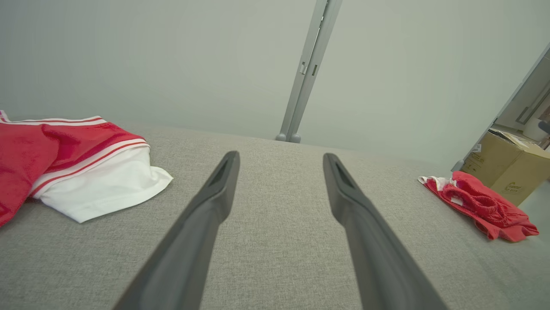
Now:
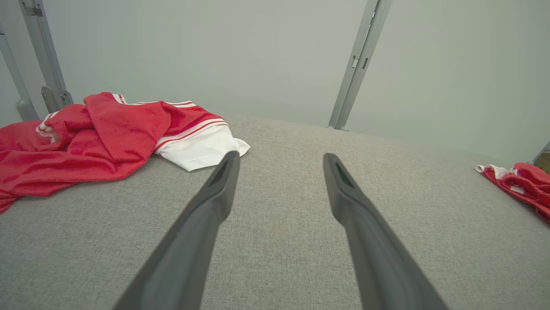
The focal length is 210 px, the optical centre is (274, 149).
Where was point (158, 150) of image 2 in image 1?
[37, 194]
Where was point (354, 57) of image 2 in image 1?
[303, 63]
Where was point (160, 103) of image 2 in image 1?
[42, 127]
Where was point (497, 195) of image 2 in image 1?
[440, 209]
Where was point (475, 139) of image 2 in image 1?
[415, 143]
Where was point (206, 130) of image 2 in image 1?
[114, 157]
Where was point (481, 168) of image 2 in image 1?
[424, 180]
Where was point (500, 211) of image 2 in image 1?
[443, 228]
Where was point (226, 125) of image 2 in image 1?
[146, 147]
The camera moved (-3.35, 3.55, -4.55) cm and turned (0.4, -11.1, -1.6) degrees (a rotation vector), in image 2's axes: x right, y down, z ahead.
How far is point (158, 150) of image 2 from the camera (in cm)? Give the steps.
In image 1: (37, 194)
Lens distortion: too large to triangulate
Depth ≈ 26.1 cm
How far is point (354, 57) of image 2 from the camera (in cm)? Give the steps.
In image 1: (303, 63)
Lens distortion: small
Without the rotation = (303, 63) rotated by (-0.4, 11.1, 1.6) degrees = (349, 62)
Parallax in x = 349 - 354 = -5 px, too small to triangulate
Depth ≈ 62.2 cm
